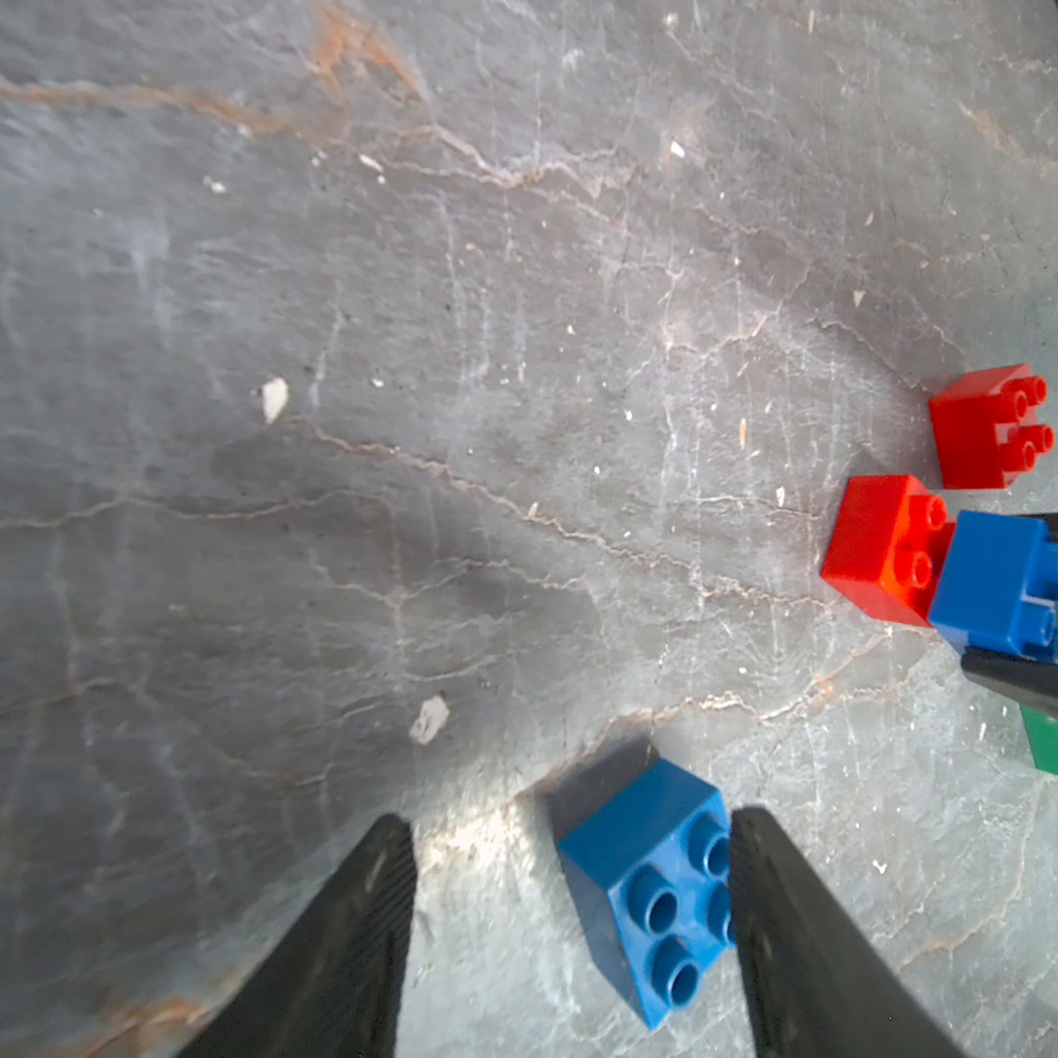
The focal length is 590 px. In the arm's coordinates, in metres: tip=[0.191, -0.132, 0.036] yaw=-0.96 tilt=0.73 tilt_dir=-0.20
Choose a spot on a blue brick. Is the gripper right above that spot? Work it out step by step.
Blue brick: pixel (644, 857)
Going straight down, the gripper lands at: (492, 785)
Gap right in the image ≈ 0.024 m
Gap up in the image ≈ -0.012 m
Image right, in the arm's axes = (cos(yaw), sin(yaw)) = (cos(-0.96), sin(-0.96)) = (0.574, -0.819)
Image up, in the arm's axes = (-sin(yaw), cos(yaw)) = (0.819, 0.574)
Move = gap right * image right + gap up * image up = 0.024 * (0.574, -0.819) + (-0.012) * (0.819, 0.574) = (0.004, -0.027) m
Target = tip + move = (0.191, -0.132) + (0.004, -0.027) = (0.195, -0.159) m
Distance to move = sqrt(0.004^2 + (-0.027)^2) = 0.027 m
Lined up (within 0.02 m)? 0.027 >= 0.02, so no
